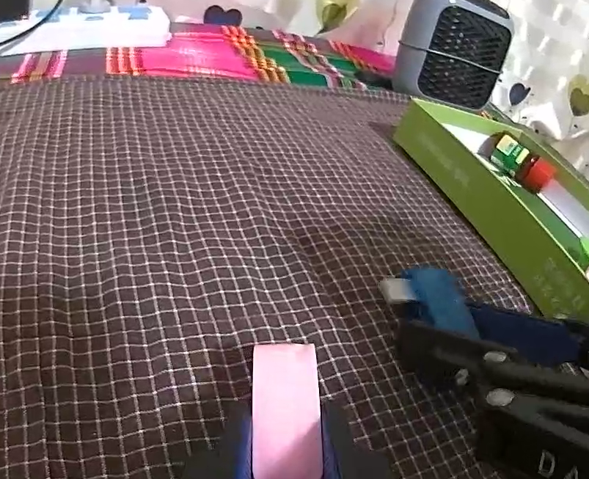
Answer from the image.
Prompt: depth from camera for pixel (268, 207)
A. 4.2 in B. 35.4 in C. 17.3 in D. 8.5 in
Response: D

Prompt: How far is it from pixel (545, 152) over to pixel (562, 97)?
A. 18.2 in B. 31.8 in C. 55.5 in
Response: A

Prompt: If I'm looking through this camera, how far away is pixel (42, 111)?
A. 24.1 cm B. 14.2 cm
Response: A

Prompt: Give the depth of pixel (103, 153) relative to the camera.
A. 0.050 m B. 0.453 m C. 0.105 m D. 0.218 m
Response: D

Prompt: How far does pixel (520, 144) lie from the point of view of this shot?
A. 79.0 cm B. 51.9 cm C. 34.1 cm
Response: C

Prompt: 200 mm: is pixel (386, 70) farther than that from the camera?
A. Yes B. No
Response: A

